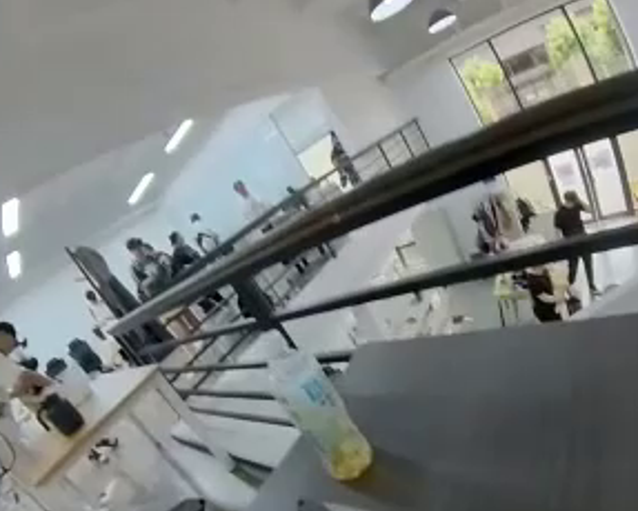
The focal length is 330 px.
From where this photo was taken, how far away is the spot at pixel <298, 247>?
0.82 metres
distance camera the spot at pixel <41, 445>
1.24 metres
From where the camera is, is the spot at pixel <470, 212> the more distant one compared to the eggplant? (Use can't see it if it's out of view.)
can't see it
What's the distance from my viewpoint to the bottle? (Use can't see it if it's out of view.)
0.34 metres
